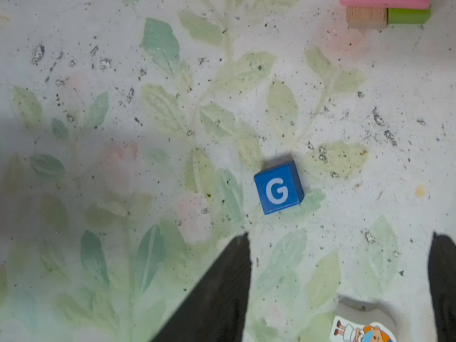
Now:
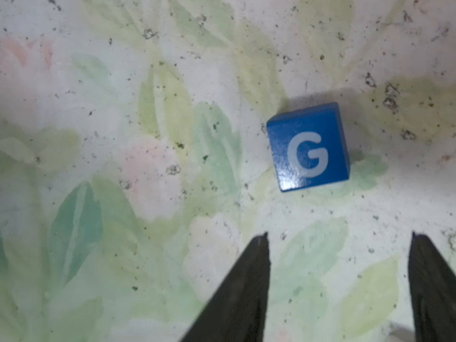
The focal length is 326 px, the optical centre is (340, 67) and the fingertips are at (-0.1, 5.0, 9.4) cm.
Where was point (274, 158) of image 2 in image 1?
[259, 195]
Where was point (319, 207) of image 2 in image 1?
[289, 224]
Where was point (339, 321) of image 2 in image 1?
[308, 297]
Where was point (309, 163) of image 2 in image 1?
[278, 195]
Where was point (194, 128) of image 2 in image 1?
[216, 184]
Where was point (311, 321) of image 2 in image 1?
[291, 299]
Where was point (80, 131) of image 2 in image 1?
[152, 193]
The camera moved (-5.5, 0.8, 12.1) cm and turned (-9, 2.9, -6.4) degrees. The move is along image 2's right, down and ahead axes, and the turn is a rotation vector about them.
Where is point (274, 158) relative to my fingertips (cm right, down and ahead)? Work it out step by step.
Same point in image 1: (259, 195)
Lens distortion: small
Corrected for the turn = (259, 195) rotated by (9, -2.9, 6.4) degrees = (235, 130)
Parallax in x = 235 - 274 = -39 px
Pixels from centre = 235 - 340 = -105 px
Depth = (focal length * move right - pixels from centre * move ahead) / parallax = (326 * (-5.5) - (-105) * 12.1) / (-39) = (-1793 - (-1270.5)) / (-39) = -522.5 / (-39) = 13.4 cm
Right of the camera: about -2.7 cm
Down from the camera: about 3.5 cm
Offset = (right, down, depth) - fingertips = (-2.7, 3.5, 13.4) - (-0.1, 5.0, 9.4) = (-2.6, -1.5, 4.0) cm
Between the fingers? no
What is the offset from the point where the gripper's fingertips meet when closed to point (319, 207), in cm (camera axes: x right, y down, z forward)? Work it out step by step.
Same point in image 1: (289, 224)
Lens distortion: small
Corrected for the turn = (289, 224) rotated by (9, -2.9, 6.4) degrees = (262, 159)
Parallax in x = 262 - 319 = -57 px
Pixels from centre = 262 - 340 = -78 px
Depth = (focal length * move right - pixels from centre * move ahead) / parallax = (326 * (-5.5) - (-78) * 12.1) / (-57) = (-1793 - (-943.8)) / (-57) = -849.2 / (-57) = 14.9 cm
Right of the camera: about -0.9 cm
Down from the camera: about 5.9 cm
Offset = (right, down, depth) - fingertips = (-0.9, 5.9, 14.9) - (-0.1, 5.0, 9.4) = (-0.8, 0.9, 5.5) cm
Between the fingers? no
